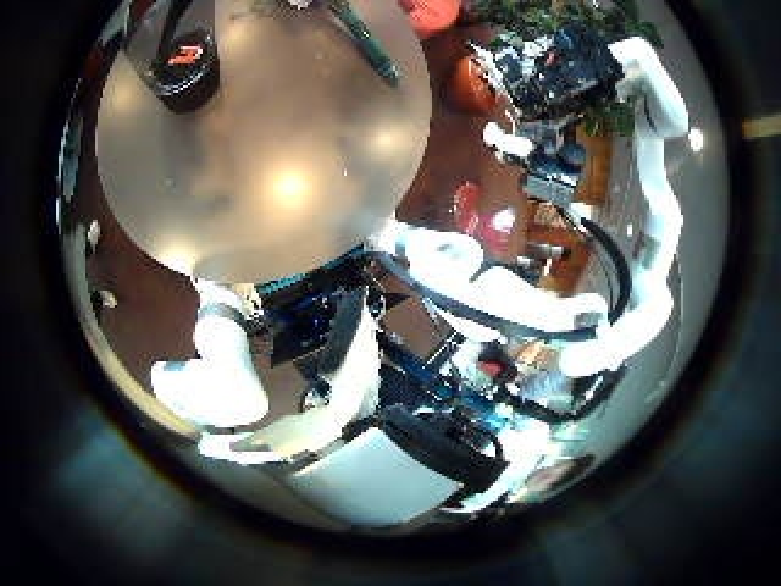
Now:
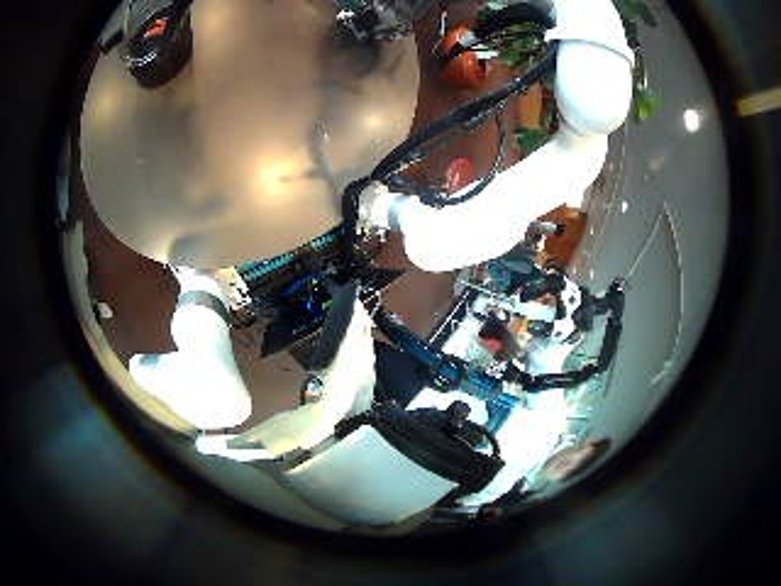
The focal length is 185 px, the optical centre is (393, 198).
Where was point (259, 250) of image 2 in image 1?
[280, 269]
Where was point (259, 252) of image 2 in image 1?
[279, 272]
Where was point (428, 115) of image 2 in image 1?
[438, 139]
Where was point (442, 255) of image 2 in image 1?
[444, 286]
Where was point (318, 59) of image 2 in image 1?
[340, 96]
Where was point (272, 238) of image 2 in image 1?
[291, 259]
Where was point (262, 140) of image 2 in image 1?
[286, 171]
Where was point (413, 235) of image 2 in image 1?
[419, 266]
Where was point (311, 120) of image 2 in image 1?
[331, 155]
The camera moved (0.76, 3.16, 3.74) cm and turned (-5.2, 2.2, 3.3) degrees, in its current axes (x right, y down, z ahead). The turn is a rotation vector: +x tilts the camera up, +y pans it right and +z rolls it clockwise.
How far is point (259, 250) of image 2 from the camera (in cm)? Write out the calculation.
Match in image 1: (280, 269)
Lens distortion: too large to triangulate
Estimated depth ~ 28.0 cm
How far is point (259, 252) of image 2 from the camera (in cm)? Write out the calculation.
Match in image 1: (279, 272)
Lens distortion: too large to triangulate
Estimated depth ~ 28.0 cm
